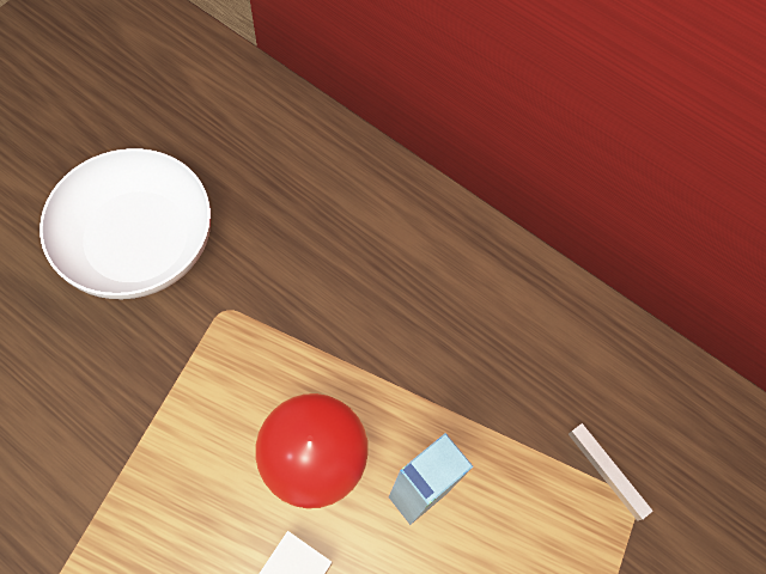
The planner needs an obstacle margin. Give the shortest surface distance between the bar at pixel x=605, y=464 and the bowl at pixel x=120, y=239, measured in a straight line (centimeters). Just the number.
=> 27.0
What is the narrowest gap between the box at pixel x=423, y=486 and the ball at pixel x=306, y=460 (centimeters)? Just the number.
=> 1.9
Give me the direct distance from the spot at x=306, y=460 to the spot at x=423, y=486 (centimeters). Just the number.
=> 7.5
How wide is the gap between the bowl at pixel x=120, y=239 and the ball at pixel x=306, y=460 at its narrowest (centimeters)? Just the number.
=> 11.3
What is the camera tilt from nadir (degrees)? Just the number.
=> 23
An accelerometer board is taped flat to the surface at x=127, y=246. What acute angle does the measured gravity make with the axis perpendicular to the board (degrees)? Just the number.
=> 0
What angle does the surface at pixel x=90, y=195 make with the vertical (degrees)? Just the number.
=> 54
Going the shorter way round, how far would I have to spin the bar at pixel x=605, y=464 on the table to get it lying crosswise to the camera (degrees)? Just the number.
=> 55
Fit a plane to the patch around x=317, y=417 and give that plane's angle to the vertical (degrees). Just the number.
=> 67
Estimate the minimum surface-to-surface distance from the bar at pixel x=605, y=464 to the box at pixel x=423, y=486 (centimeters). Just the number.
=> 9.1
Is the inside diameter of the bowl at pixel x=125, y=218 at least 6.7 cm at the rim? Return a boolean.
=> True
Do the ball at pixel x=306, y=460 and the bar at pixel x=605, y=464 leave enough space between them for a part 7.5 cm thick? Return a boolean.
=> True
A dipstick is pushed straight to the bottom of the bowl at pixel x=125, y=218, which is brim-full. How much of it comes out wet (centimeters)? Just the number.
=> 2.5
